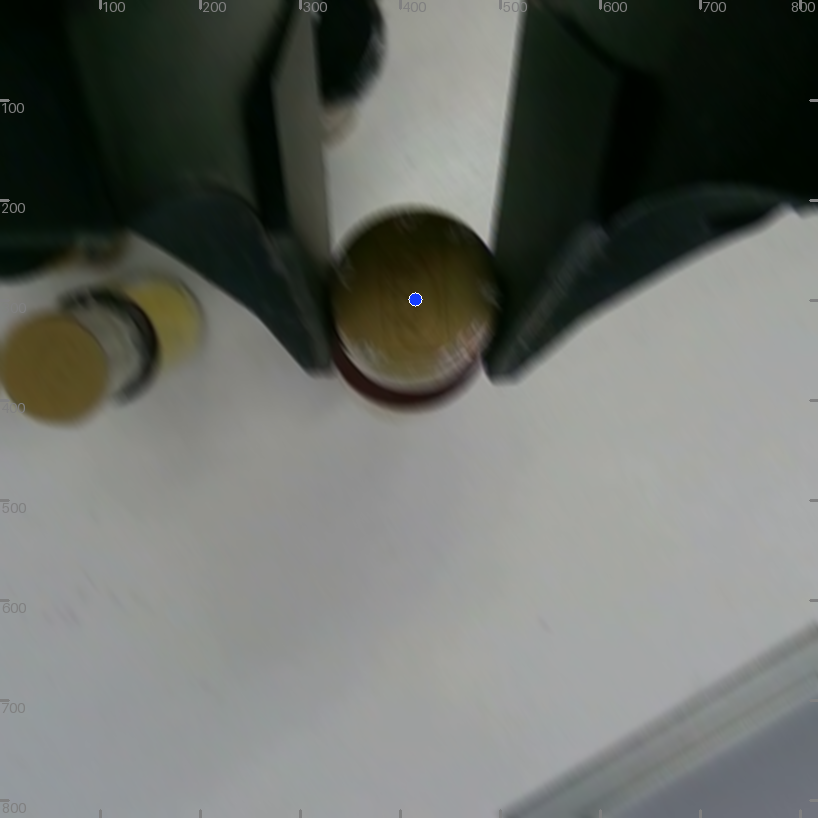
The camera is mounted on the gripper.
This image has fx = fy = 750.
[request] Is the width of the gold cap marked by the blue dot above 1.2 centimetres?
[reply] yes
